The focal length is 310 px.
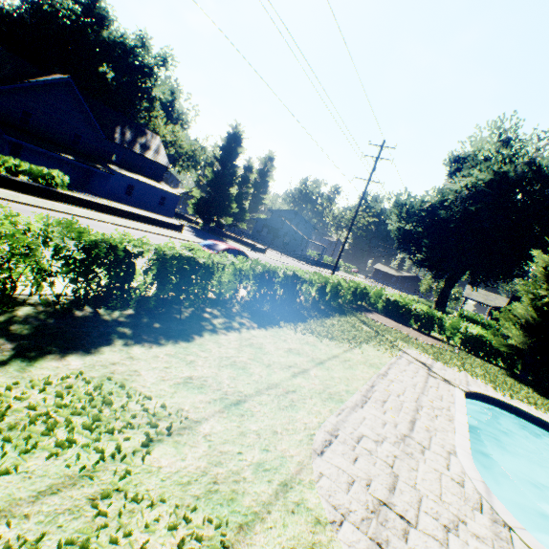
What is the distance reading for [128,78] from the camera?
49.1 metres

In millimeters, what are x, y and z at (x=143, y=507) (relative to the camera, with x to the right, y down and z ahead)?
(-1312, 2346, 3245)

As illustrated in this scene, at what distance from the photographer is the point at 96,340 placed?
5946mm

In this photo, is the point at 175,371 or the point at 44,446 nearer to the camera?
the point at 44,446

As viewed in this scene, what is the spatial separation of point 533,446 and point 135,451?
48.7ft

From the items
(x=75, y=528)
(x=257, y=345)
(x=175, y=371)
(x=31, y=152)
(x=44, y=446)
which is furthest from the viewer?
(x=31, y=152)

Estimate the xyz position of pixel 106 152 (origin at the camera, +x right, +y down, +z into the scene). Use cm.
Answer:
(-2165, -1584, 3976)

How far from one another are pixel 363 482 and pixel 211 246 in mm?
12247

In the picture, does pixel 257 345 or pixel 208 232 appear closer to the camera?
pixel 257 345

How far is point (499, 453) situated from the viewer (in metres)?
12.3

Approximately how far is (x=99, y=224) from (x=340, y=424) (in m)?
17.7

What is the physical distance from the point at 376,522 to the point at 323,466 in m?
0.95

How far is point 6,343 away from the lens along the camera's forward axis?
16.2 feet

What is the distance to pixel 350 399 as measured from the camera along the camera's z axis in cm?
736

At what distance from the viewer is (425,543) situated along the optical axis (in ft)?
13.2

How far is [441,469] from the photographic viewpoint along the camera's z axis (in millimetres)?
5828

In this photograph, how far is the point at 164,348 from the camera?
656 cm

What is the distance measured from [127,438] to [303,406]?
3.42 meters

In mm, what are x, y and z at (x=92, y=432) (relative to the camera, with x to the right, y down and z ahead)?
(-2190, 1901, 3858)

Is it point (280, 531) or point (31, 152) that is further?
point (31, 152)

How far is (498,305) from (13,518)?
6001cm

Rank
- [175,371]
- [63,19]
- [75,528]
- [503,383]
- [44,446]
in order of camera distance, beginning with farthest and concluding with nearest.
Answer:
[63,19] > [503,383] > [175,371] > [44,446] > [75,528]

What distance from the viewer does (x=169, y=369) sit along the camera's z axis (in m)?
5.86
